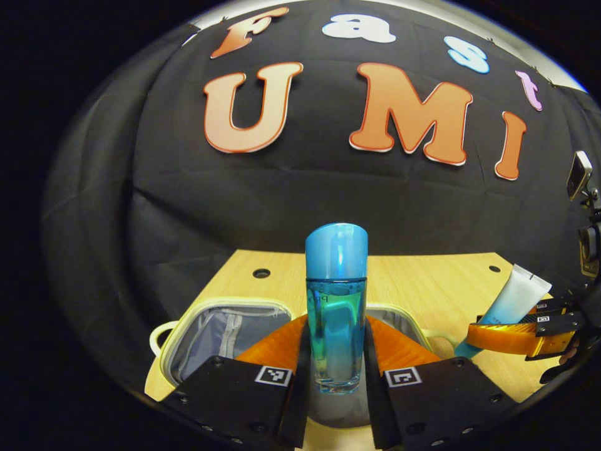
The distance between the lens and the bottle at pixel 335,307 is 10.6 cm.
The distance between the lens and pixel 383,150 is 50.0 cm.
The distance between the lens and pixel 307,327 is 12.4 cm.
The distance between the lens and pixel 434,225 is 59.6 cm.
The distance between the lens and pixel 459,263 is 58.6 cm.
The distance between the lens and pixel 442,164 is 48.4 cm.
